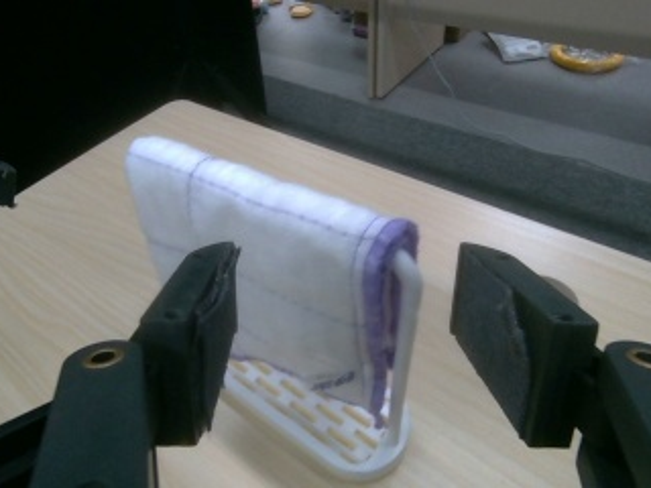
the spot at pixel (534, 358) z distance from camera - 3.0 inches
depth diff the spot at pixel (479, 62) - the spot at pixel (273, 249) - 69.0 inches
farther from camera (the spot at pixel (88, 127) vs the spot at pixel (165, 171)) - the spot at pixel (88, 127)
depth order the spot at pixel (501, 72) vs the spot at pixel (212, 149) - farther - the spot at pixel (501, 72)
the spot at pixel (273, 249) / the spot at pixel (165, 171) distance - 2.4 inches
